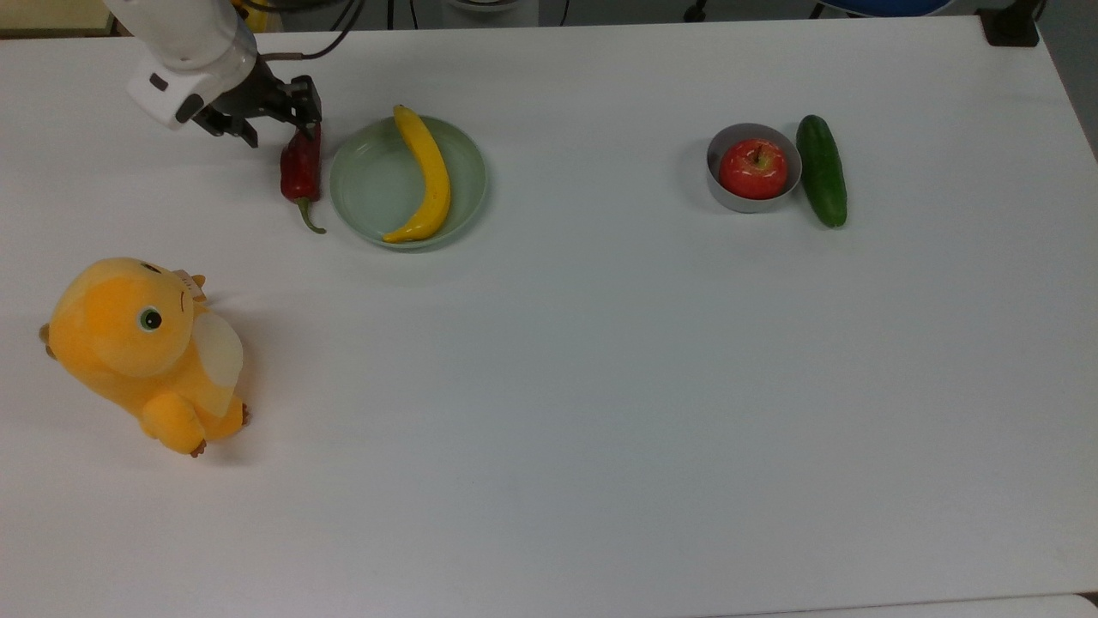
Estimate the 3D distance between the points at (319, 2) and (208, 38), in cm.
10.8
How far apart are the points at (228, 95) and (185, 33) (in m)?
0.11
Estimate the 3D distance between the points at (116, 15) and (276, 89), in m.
0.20
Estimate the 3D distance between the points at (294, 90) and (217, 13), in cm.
15.4
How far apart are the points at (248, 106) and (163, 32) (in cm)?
14.8
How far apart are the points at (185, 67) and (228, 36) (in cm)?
4.9
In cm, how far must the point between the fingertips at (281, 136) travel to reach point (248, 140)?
4.0
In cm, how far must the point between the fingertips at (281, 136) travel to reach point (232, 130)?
6.5
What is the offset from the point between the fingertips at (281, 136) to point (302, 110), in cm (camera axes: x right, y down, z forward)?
4.1, -1.9, -4.9
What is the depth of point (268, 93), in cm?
81.1
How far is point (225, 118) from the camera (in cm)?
88.8
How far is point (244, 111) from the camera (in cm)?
80.4
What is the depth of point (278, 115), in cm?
85.7
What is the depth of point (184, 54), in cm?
69.2
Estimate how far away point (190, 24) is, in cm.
66.0
